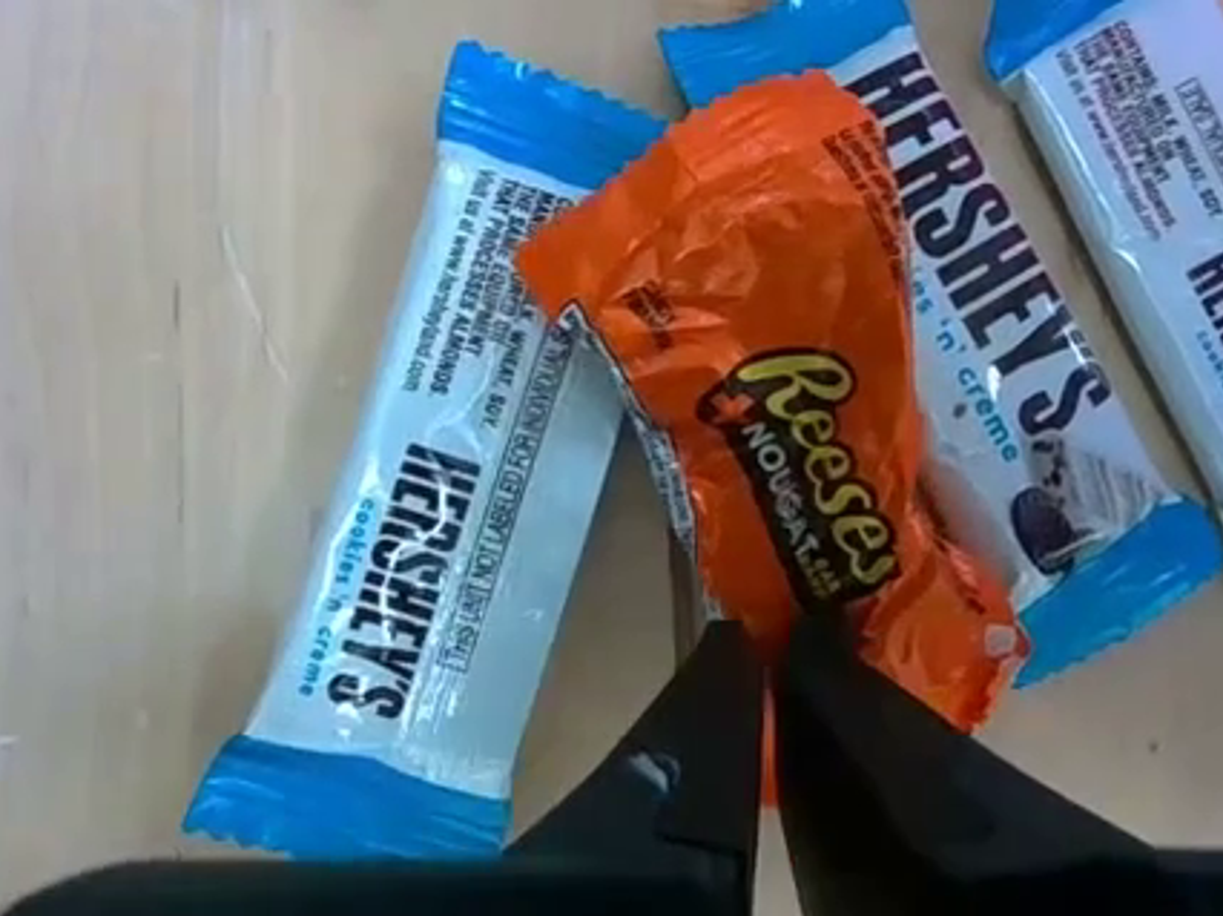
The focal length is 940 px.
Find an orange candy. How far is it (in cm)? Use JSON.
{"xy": [727, 274], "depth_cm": 10.3}
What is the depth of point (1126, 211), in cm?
12.5
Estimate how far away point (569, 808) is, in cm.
6.4
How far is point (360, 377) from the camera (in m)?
0.118
